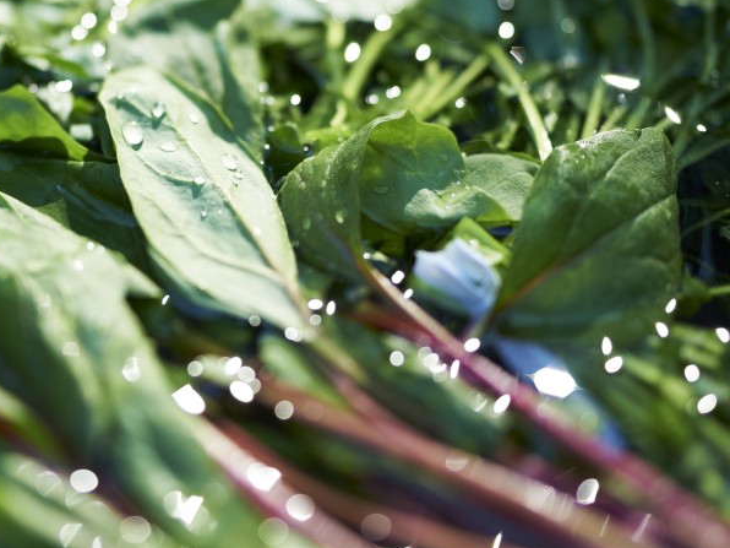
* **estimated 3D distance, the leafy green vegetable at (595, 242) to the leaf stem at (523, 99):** 9 cm
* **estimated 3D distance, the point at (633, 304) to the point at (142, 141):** 15 cm
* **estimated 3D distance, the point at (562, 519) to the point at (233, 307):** 11 cm
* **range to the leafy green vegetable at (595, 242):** 56 cm
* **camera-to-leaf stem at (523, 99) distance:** 63 cm
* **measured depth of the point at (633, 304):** 55 cm
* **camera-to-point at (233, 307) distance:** 55 cm
